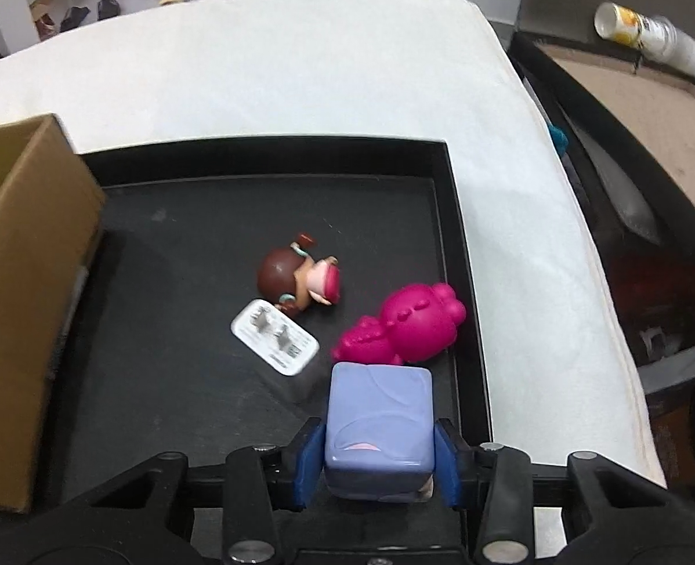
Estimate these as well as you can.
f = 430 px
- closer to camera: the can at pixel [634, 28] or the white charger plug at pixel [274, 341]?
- The white charger plug.
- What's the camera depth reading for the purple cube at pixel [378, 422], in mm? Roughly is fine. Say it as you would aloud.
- One hundred twenty-eight millimetres.
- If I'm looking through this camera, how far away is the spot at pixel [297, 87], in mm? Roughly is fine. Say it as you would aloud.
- Three hundred fifty-one millimetres.
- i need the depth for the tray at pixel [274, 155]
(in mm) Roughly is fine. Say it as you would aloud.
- Two hundred seventy-two millimetres.
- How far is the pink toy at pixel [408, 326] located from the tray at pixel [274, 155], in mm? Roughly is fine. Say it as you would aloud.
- One hundred fifty-one millimetres.
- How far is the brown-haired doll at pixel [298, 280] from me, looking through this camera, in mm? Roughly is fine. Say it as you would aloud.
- Two hundred fourteen millimetres.
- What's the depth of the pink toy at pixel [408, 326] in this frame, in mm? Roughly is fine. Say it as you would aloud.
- One hundred ninety-one millimetres.
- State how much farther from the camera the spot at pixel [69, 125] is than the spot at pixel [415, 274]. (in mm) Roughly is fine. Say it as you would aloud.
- Ninety-seven millimetres.
